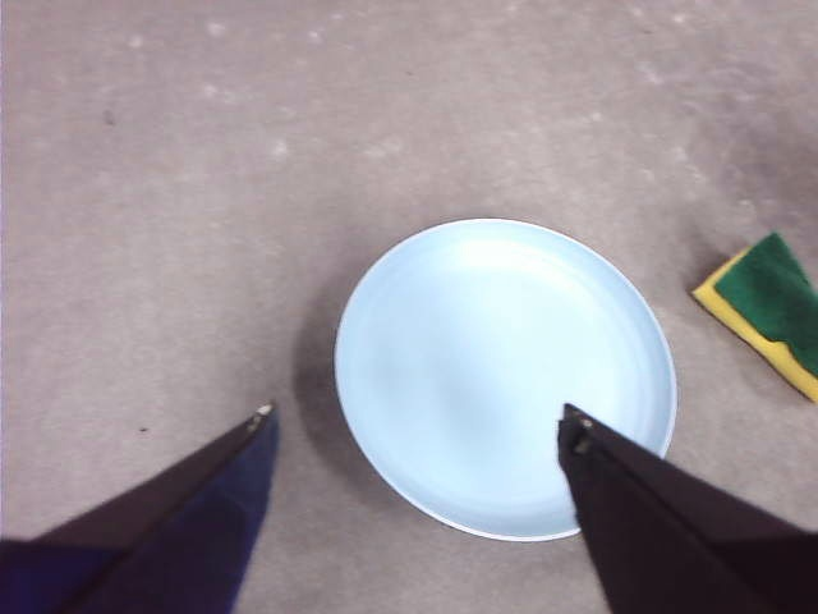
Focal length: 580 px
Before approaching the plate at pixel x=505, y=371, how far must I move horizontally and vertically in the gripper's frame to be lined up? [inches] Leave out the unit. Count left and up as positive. -2.2, -3.7
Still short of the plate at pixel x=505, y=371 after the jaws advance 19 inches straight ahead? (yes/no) No
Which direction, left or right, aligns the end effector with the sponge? right
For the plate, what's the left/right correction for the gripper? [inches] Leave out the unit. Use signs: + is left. -2.2
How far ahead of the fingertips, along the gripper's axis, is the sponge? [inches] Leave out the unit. 9.3
